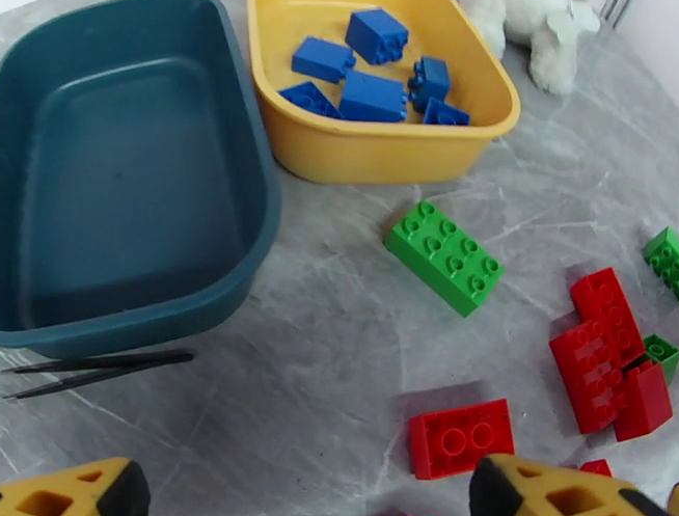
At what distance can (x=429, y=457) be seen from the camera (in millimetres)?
178

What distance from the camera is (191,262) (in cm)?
22.4

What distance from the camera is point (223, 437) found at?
18.9 cm

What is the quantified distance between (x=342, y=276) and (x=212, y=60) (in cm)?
17.4

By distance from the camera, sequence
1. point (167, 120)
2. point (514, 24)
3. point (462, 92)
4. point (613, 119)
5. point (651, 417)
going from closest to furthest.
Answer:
point (651, 417) → point (167, 120) → point (462, 92) → point (514, 24) → point (613, 119)

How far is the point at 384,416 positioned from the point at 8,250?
0.744 feet

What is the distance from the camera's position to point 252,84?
0.701 ft

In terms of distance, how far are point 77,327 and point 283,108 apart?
0.136 metres

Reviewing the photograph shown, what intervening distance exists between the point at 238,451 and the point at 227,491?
21 millimetres

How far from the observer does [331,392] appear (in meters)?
0.209

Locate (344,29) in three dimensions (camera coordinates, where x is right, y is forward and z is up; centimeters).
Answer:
(0.7, 34.5, 20.0)

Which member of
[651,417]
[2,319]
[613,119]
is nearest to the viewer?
[2,319]

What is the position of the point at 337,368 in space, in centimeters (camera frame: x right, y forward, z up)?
(-0.1, 21.5, -5.5)

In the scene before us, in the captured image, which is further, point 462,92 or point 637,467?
point 462,92

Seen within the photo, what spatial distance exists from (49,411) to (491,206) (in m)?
0.295

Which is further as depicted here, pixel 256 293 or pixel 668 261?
pixel 668 261

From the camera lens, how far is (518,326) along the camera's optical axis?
24.3 cm

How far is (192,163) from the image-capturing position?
0.253 m

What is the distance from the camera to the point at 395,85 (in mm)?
268

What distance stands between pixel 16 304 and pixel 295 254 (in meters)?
0.162

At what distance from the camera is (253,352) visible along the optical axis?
0.693ft

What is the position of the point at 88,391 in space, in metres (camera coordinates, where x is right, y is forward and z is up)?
(-0.125, 0.185, -0.067)

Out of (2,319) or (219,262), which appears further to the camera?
(219,262)
